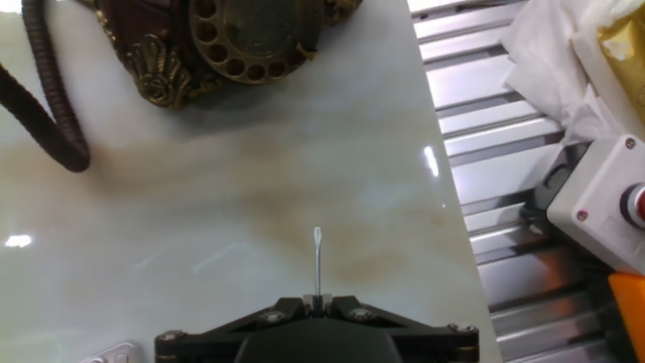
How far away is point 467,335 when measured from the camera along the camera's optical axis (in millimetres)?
116

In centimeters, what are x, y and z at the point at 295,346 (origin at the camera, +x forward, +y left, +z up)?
(10.1, 0.7, -3.8)

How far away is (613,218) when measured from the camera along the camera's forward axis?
29.5 cm

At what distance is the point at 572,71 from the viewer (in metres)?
0.362

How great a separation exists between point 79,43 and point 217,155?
13.5cm

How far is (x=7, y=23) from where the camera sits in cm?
34.7

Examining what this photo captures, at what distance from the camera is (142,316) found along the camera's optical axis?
1.110ft

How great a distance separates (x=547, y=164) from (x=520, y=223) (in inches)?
2.06

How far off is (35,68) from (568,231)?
40.7 cm

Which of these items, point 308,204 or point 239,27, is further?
point 308,204

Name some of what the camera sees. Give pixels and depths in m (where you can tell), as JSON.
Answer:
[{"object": "thin metal pin", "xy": [317, 259]}, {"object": "brass dial", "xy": [252, 36], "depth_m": 0.274}]

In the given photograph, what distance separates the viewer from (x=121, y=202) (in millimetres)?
343

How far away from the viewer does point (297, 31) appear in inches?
11.16

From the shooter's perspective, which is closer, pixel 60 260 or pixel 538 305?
pixel 60 260

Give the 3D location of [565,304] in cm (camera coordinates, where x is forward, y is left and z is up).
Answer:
(36.3, -19.0, -10.0)

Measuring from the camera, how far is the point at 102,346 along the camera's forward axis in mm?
335

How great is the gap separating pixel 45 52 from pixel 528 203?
38.5 cm

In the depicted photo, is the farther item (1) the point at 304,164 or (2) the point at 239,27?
(1) the point at 304,164
